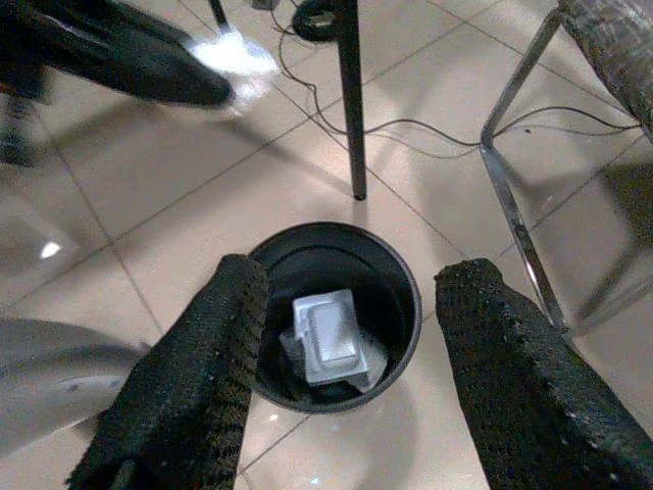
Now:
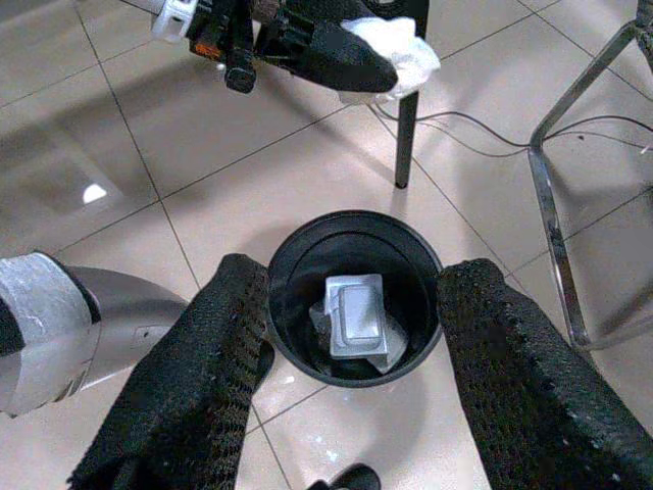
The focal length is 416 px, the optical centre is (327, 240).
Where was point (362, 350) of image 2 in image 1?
[340, 372]
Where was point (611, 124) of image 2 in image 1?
[553, 115]
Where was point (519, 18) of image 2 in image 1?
[452, 28]
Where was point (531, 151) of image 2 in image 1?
[482, 149]
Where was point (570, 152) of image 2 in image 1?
[520, 146]
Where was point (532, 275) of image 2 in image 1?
[502, 269]
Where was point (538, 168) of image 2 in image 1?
[492, 165]
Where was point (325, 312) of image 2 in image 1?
[297, 337]
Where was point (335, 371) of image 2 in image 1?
[315, 397]
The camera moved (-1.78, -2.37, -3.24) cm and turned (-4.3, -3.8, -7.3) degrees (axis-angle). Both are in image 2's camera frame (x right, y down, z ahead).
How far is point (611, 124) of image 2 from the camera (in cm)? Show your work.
In image 1: (553, 115)
Lens distortion: small
Corrected for the turn = (553, 115) rotated by (4.3, 3.8, 7.3) degrees = (613, 108)
Parallax in y = 108 - 124 = -16 px
Pixels from centre = 108 - 240 = -132 px
Depth = (focal length × move down - pixels from centre × move ahead) / parallax = (416 × (-2.37) - (-132) × (-3.24)) / (-16) = (-985.92 - 427.68) / (-16) = -1413.6 / (-16) = 88.3 cm
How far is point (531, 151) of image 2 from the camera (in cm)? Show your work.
In image 1: (482, 149)
Lens distortion: small
Corrected for the turn = (482, 149) rotated by (4.3, 3.8, 7.3) degrees = (530, 136)
Parallax in y = 136 - 151 = -15 px
Pixels from centre = 136 - 240 = -104 px
Depth = (focal length × move down - pixels from centre × move ahead) / parallax = (416 × (-2.37) - (-104) × (-3.24)) / (-15) = (-985.92 - 336.96) / (-15) = -1322.88 / (-15) = 88.2 cm
